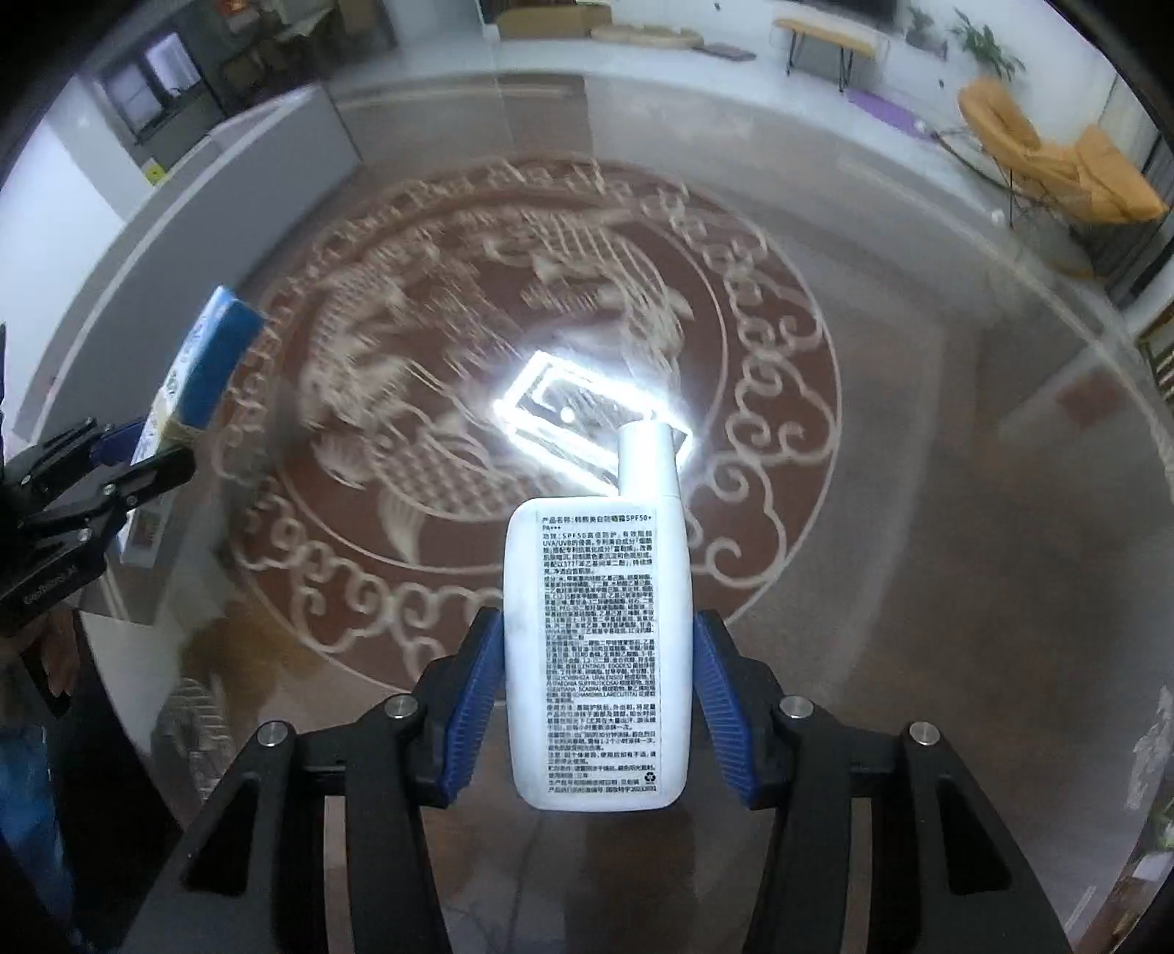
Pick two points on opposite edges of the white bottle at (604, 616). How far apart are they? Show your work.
Actual size ≈ 4.8 cm
Edge pixels: (504, 620), (692, 614)
Size in pixels = sqrt((692 - 504)^2 + (620 - 614)^2) = 188 px
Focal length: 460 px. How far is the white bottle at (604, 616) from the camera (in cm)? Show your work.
Distance = focal length * actual size / size in pixels = 460 * 4.8 / 188 = 11.7 cm
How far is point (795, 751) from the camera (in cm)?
6.7
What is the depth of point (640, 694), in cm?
10.6
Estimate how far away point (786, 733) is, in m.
0.071
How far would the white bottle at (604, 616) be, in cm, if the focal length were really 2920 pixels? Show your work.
Distance = focal length * actual size / size in pixels = 2920 * 4.8 / 188 = 74.6 cm
